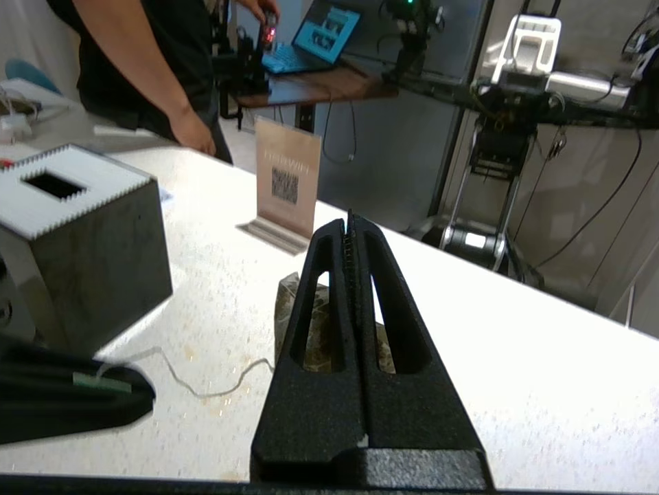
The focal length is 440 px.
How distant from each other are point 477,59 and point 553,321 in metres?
1.310

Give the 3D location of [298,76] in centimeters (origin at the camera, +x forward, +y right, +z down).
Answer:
(148.6, -10.9, -56.8)

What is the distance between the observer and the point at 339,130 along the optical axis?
193.9cm

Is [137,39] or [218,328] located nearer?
[218,328]

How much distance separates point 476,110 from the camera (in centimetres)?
136.9

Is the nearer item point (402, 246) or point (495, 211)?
point (402, 246)

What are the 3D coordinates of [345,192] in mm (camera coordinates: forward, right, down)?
(2106, 68, -254)

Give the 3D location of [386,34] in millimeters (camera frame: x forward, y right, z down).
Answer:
(1563, 193, -742)

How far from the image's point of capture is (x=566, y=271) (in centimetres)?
176.3

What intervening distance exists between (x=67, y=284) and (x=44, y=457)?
0.474 ft

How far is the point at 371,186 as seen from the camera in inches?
79.62

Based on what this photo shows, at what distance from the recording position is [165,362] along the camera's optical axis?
442 mm

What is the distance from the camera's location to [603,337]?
1.726 ft

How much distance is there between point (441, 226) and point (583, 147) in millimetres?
533

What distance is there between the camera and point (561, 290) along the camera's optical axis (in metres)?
1.809

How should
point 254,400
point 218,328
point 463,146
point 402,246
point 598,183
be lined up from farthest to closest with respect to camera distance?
point 463,146
point 598,183
point 402,246
point 218,328
point 254,400

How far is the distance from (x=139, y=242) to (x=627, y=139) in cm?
152.6

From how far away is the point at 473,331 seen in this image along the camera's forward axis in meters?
0.515

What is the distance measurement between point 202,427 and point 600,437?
1.195ft

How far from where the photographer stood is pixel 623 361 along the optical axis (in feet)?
1.629

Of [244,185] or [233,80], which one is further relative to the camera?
[233,80]

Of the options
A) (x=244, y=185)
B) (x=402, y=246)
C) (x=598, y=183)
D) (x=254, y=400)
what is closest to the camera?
(x=254, y=400)

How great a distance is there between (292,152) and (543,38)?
110.1cm
